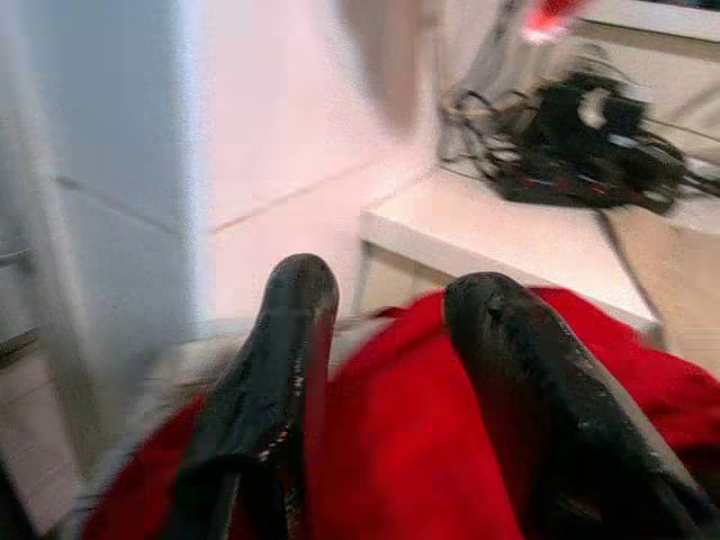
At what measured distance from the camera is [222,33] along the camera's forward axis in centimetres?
21.2

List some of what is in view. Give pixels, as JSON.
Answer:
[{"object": "red garment", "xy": [416, 449]}]

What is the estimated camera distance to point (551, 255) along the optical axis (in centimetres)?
45.2

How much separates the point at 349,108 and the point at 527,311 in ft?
0.963

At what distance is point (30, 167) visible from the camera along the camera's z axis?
0.285 m

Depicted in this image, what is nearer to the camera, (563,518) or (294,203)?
(563,518)

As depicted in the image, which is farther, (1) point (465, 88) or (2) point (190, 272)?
(1) point (465, 88)

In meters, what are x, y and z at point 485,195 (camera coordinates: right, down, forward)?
(0.153, -0.082, 0.550)

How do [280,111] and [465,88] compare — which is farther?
[465,88]

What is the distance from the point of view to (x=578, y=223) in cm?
52.4

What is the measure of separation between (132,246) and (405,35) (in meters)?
0.260

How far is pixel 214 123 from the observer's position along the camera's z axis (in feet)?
0.758

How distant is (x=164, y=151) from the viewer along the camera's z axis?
232mm

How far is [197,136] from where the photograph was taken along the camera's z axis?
0.740 feet

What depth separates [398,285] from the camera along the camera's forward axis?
1.451ft

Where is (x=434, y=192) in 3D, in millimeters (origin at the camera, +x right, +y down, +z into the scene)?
(88, -81, 528)

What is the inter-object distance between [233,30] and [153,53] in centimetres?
3.8

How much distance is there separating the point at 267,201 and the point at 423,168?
27.9 centimetres
